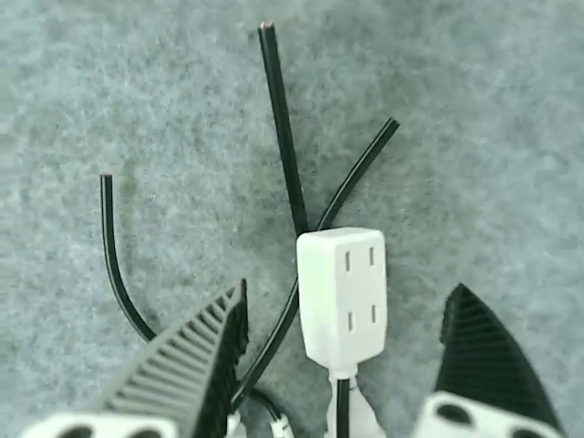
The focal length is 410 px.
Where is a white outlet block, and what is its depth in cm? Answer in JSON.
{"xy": [339, 275], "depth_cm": 12.8}
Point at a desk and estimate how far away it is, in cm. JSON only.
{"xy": [101, 82], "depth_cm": 14.2}
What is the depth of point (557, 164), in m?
0.164
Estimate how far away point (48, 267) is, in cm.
14.6
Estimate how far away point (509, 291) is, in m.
0.168
